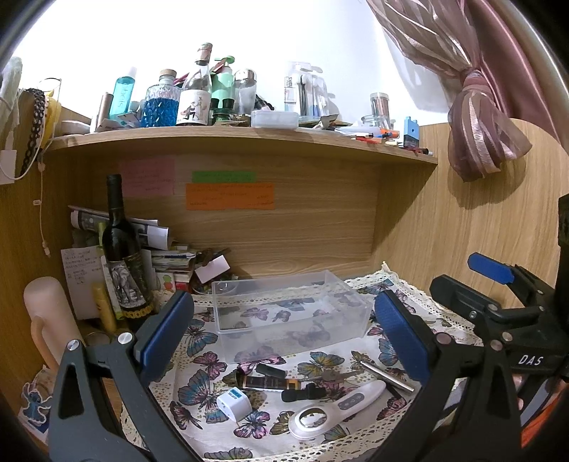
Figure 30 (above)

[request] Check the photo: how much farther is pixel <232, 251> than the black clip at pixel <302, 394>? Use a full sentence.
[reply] In this image, pixel <232, 251> is behind the black clip at pixel <302, 394> by roughly 29.6 centimetres.
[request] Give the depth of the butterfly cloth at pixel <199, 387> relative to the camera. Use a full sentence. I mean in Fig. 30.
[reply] The butterfly cloth at pixel <199, 387> is at a depth of 22.8 centimetres.
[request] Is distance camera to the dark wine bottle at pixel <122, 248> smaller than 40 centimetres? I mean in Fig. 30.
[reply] Yes.
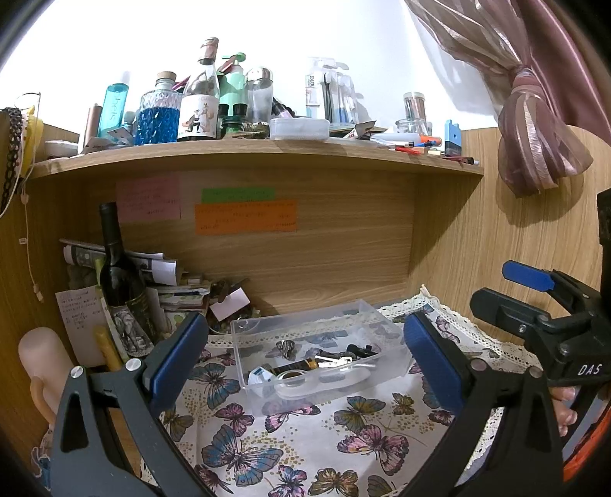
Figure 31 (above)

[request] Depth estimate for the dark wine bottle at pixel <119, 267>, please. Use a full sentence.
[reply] The dark wine bottle at pixel <119, 267> lies at roughly 24.5 centimetres from the camera.
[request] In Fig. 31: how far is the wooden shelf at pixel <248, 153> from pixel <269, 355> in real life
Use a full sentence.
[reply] The Euclidean distance from pixel <269, 355> to the wooden shelf at pixel <248, 153> measures 33.6 centimetres.
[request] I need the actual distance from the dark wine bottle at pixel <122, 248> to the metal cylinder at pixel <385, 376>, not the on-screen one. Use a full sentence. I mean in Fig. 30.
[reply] In the real scene, the dark wine bottle at pixel <122, 248> and the metal cylinder at pixel <385, 376> are separated by 44.5 centimetres, point to point.
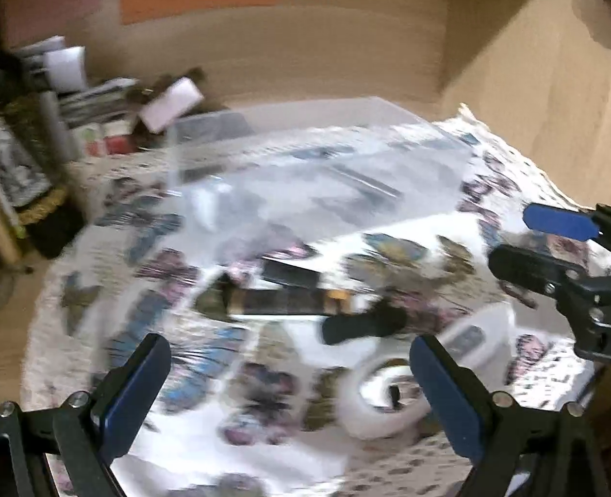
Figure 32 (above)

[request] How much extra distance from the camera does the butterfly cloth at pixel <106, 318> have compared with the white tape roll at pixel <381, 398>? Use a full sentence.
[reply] The depth offset of the butterfly cloth at pixel <106, 318> relative to the white tape roll at pixel <381, 398> is 5.3 centimetres.
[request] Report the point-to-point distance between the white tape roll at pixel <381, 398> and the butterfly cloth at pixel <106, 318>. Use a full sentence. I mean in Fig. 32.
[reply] The butterfly cloth at pixel <106, 318> lies at a distance from the white tape roll at pixel <381, 398> of about 18.8 centimetres.
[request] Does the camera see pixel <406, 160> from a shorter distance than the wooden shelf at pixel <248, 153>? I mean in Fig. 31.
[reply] No.
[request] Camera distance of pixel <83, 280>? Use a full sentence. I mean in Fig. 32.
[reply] The depth of pixel <83, 280> is 20.2 centimetres.
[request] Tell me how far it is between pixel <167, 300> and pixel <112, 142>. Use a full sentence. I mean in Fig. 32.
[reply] From pixel <167, 300> to pixel <112, 142> it is 20.0 centimetres.
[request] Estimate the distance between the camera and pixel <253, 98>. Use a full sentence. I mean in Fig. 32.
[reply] The z-distance from the camera to pixel <253, 98> is 39.1 centimetres.
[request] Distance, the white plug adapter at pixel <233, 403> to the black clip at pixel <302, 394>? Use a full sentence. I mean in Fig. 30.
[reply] The real-world distance between the white plug adapter at pixel <233, 403> and the black clip at pixel <302, 394> is approximately 9.4 centimetres.
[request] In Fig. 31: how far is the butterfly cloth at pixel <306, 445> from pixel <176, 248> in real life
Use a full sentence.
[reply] In the real scene, pixel <176, 248> and the butterfly cloth at pixel <306, 445> are separated by 41.3 centimetres, point to point.
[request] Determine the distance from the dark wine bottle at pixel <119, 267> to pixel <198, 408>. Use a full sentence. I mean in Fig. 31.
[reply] distance from the dark wine bottle at pixel <119, 267> to pixel <198, 408> is roughly 22.6 centimetres
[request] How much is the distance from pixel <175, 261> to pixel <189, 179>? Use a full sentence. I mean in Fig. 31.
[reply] Going straight from pixel <175, 261> to pixel <189, 179> covers 17.2 centimetres.
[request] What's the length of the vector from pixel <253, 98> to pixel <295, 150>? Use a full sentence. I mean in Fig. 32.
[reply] A straight line from pixel <253, 98> to pixel <295, 150> would be 11.5 centimetres long.
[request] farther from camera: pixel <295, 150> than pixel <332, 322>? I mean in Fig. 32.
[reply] Yes.
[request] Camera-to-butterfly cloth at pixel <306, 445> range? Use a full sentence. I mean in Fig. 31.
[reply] The picture puts the butterfly cloth at pixel <306, 445> at a depth of 21.6 centimetres.
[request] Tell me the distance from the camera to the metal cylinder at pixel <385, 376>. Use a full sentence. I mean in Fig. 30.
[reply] Measured from the camera, the metal cylinder at pixel <385, 376> is 24.3 centimetres away.
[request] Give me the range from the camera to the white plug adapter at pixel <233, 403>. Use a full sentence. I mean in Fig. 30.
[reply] The scene depth at the white plug adapter at pixel <233, 403> is 18.4 centimetres.
